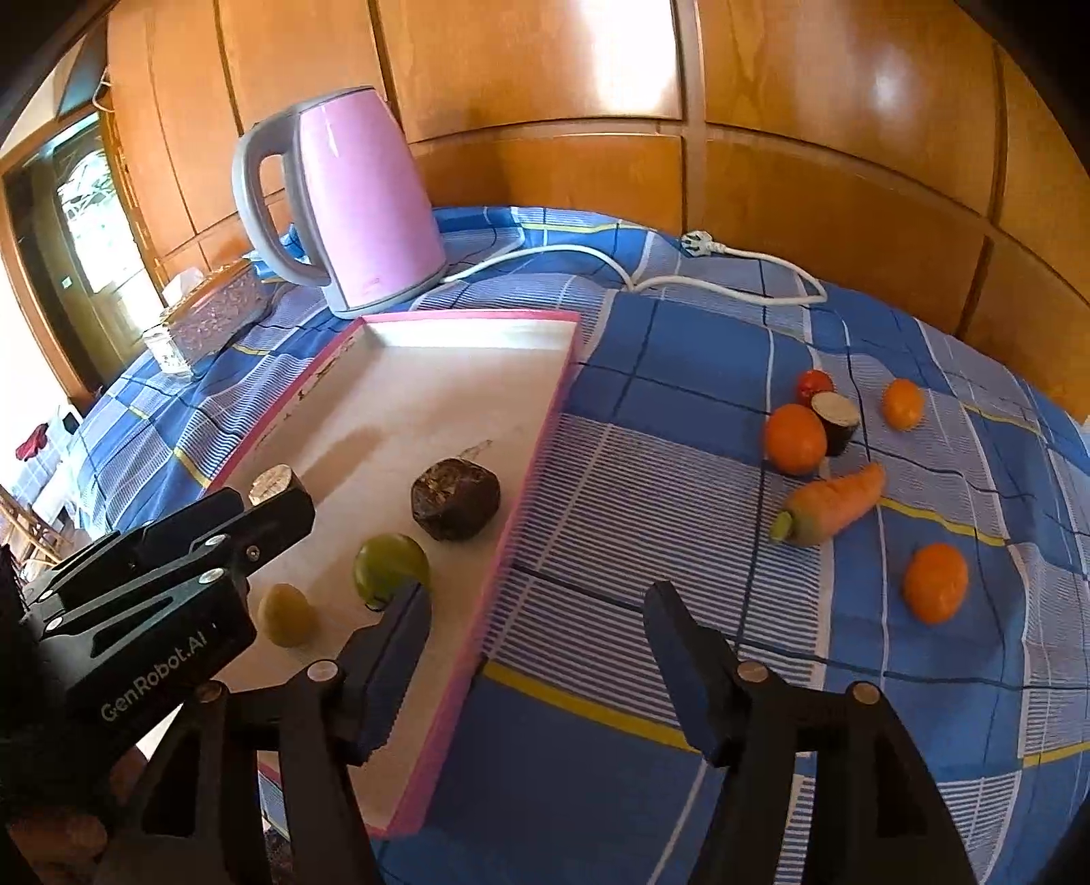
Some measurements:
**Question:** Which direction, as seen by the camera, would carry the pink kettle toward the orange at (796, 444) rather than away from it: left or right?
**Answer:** right

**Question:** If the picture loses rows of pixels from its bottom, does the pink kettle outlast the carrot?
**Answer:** yes

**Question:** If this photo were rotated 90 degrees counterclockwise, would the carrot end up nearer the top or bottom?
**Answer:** top

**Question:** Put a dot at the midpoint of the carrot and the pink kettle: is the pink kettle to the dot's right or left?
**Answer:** left

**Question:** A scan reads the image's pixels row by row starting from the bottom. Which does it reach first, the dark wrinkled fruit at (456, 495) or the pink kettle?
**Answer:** the dark wrinkled fruit

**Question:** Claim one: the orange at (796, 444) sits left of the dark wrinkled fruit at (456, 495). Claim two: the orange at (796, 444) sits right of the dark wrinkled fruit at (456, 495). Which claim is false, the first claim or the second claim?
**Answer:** the first claim

